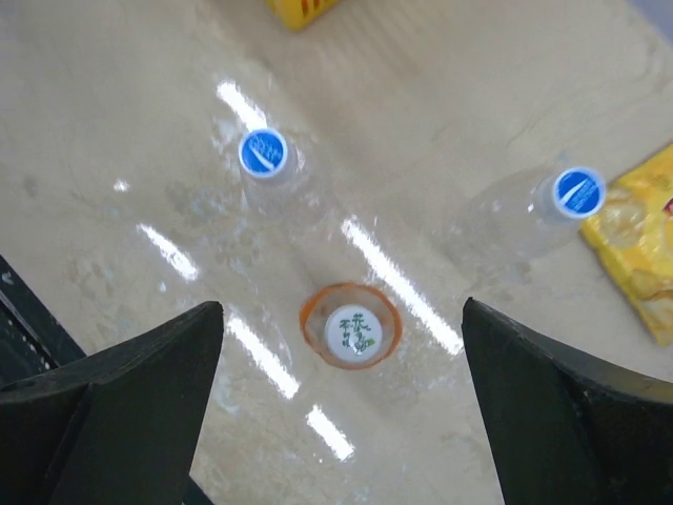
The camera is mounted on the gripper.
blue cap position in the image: (577, 190)
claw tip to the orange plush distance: Not in view
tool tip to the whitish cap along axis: 1.9 centimeters
